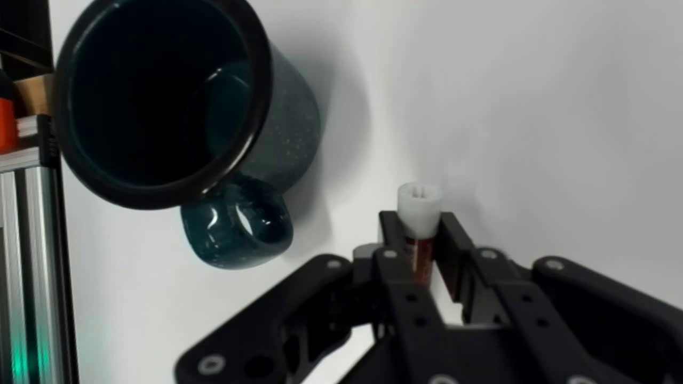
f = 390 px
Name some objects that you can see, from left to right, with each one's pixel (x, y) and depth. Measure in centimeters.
1. orange object: [8, 126], 27.5 cm
2. dark teal mug: [191, 105], 24.5 cm

